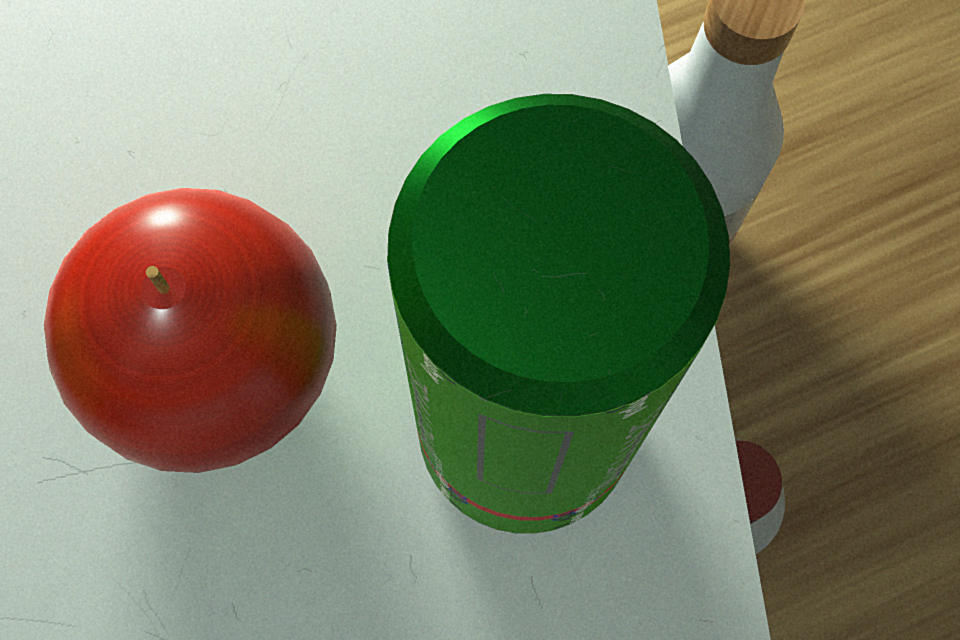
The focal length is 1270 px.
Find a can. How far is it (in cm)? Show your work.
Position in the image: (550, 300)
Endpoints: (392, 214), (674, 390)
Size in the image = √((674 - 392)² + (390 - 214)²) = 332 px
Actual size ≈ 5.2 cm
Distance from the camera = focal length × actual size / size in the image = 1270 × 5.2 / 332 = 19.9 cm
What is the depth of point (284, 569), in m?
0.309
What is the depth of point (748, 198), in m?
0.507
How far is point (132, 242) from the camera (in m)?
0.272
